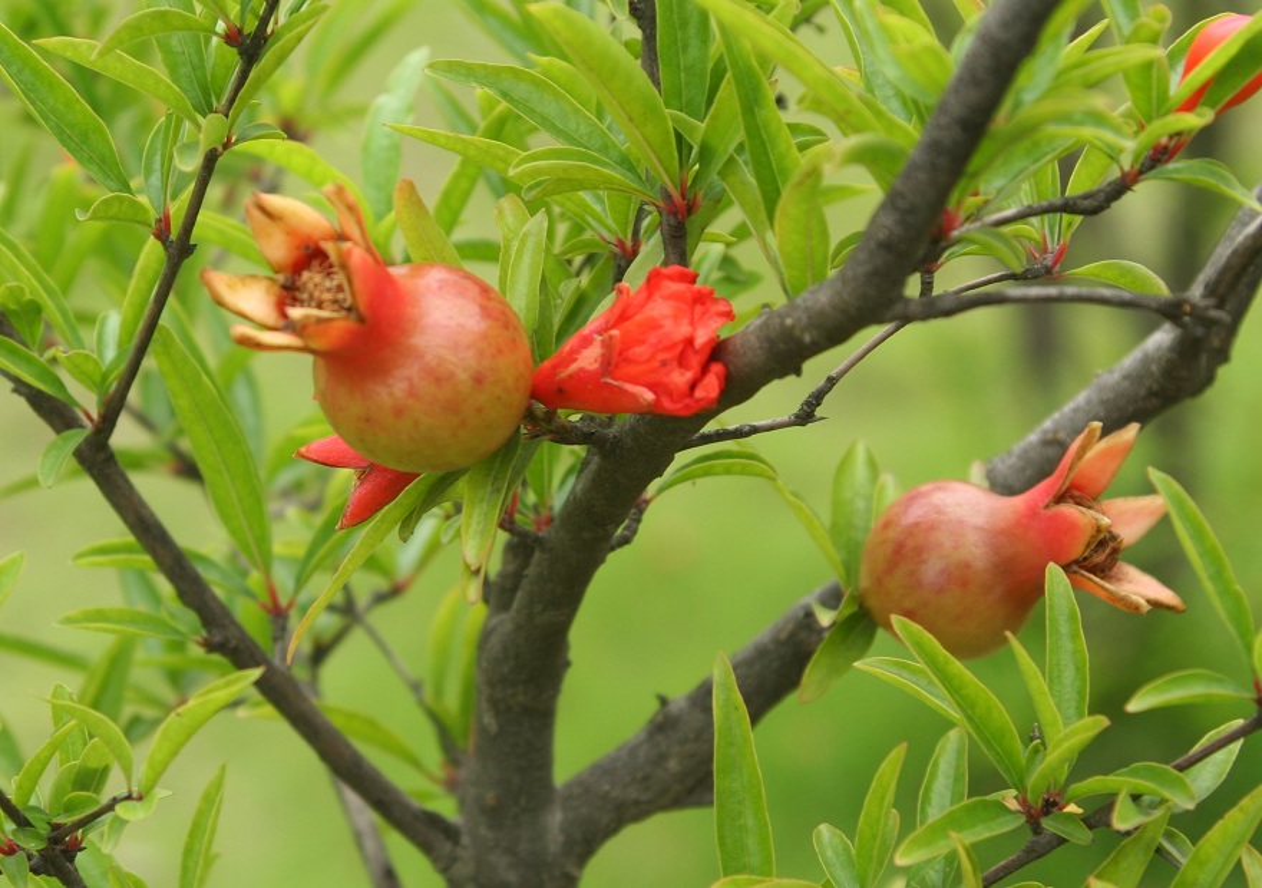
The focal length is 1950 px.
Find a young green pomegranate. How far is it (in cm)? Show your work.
Position in the image: (383, 336)
Endpoints: (245, 213), (509, 433)
Size in the image = √((509 − 245)² + (433 − 213)²) = 344 px
Physical size ≈ 5.6 cm
Depth = focal length × physical size ÷ size in the image = 1950 × 5.6 ÷ 344 = 31.7 cm
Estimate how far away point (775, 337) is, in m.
0.318
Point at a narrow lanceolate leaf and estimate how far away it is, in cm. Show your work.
Position in the image: (217, 451)
Endpoints: (162, 327), (268, 574)
Size in the image = √((268 − 162)² + (574 − 327)²) = 269 px
Physical size ≈ 6.1 cm
Depth = focal length × physical size ÷ size in the image = 1950 × 6.1 ÷ 269 = 44.2 cm
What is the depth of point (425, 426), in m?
0.314
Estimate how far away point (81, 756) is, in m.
0.373
